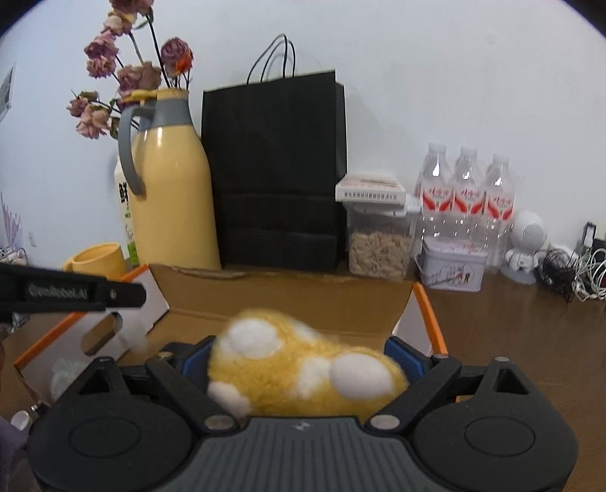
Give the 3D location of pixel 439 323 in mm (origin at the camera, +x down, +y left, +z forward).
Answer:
(63, -172, 324)

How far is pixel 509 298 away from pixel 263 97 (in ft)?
1.693

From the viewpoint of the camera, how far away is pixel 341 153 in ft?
1.358

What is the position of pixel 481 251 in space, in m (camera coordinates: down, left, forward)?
(-0.035, -0.282, 0.381)

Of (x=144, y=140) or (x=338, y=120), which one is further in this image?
(x=338, y=120)

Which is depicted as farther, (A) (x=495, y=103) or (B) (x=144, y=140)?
(A) (x=495, y=103)

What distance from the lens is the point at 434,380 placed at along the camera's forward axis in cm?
7.3

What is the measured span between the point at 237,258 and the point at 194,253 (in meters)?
0.120

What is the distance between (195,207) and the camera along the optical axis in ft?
1.247

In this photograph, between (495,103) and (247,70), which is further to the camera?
(247,70)

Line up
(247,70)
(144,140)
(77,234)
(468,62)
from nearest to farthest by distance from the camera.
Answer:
(144,140) → (468,62) → (247,70) → (77,234)

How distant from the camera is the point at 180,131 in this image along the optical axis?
34.0cm

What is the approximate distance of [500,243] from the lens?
427 mm

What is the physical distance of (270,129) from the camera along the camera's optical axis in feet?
1.335

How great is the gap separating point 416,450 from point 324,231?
0.408 meters

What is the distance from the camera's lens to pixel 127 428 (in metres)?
0.046

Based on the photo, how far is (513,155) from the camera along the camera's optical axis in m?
0.393

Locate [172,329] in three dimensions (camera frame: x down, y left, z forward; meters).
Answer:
(0.069, 0.159, 0.313)

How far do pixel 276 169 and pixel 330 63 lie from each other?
250mm

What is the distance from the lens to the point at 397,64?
39.1 centimetres

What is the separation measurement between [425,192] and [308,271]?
244 millimetres

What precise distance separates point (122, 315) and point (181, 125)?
0.900 ft

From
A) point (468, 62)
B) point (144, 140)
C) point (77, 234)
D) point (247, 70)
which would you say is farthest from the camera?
point (77, 234)
